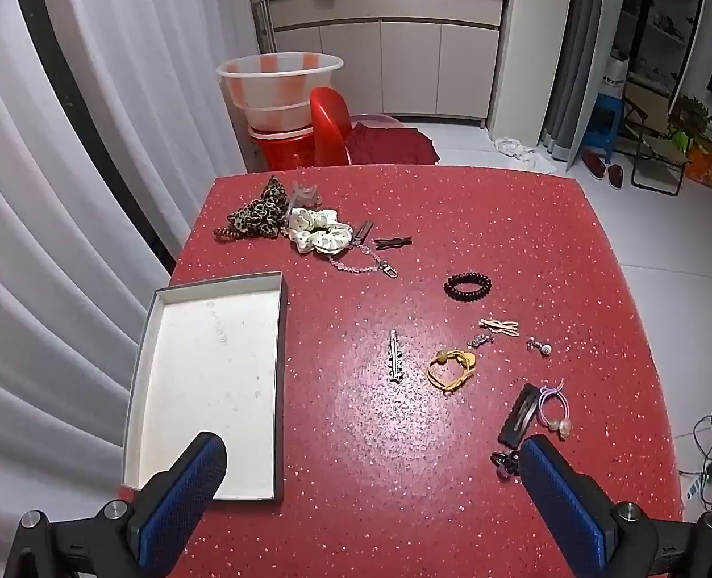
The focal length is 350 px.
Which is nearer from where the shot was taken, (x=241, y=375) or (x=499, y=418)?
(x=499, y=418)

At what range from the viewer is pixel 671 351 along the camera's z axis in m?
0.938

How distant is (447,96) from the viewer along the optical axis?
1.633 meters

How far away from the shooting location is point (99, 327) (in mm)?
502

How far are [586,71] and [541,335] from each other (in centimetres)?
150.6

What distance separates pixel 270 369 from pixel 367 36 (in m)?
1.650

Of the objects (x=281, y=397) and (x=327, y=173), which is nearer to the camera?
(x=281, y=397)

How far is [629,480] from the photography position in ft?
0.931

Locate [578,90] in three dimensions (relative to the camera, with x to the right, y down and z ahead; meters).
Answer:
(1.019, -0.985, 1.218)

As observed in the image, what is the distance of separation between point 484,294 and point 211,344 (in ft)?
1.233

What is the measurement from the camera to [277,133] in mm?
1232

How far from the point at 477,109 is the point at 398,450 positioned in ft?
6.180

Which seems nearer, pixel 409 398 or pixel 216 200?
pixel 409 398

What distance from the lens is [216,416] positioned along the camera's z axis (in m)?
0.381

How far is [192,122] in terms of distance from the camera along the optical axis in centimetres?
82.5

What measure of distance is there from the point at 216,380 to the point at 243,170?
1024mm

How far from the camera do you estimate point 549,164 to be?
1.567 metres

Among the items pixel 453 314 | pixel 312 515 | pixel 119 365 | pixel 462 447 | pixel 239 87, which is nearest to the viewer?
pixel 312 515

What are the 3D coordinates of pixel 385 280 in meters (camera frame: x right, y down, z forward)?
(0.041, -0.012, 0.484)

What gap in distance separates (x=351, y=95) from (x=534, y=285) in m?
1.610

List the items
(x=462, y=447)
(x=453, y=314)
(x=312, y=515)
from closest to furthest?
(x=312, y=515) < (x=462, y=447) < (x=453, y=314)

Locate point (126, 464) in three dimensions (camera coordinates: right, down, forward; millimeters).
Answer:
(-288, 204, 324)

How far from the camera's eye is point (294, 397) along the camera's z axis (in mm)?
394
